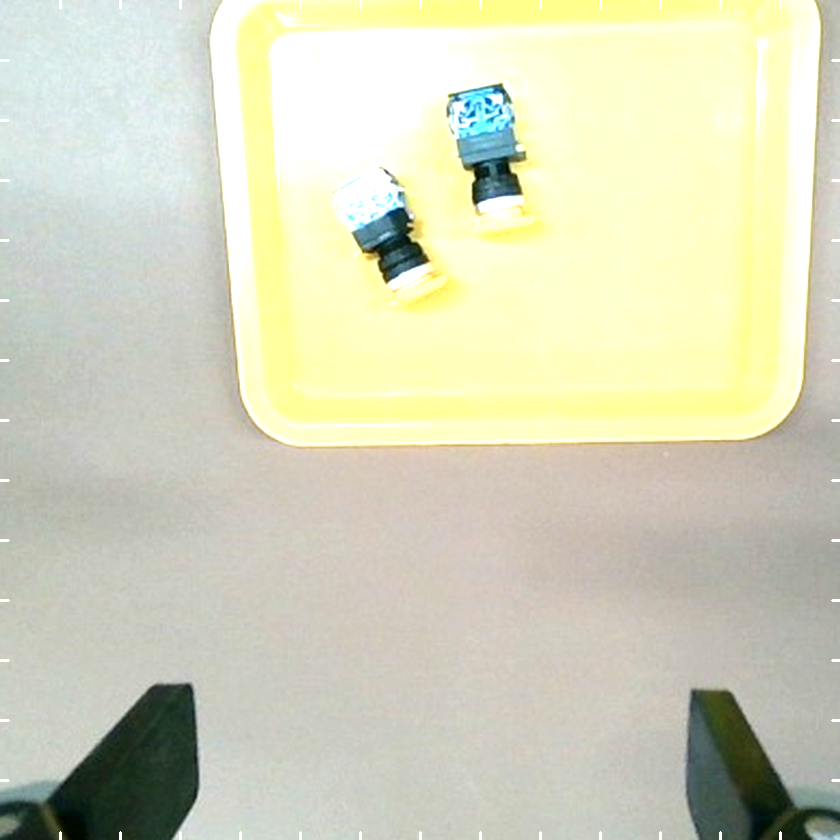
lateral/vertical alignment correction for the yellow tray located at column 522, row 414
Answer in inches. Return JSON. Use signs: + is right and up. {"right_in": 1.0, "up_in": 0.5}
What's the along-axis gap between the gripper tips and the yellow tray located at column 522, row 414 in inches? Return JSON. {"answer_in": 13.9}
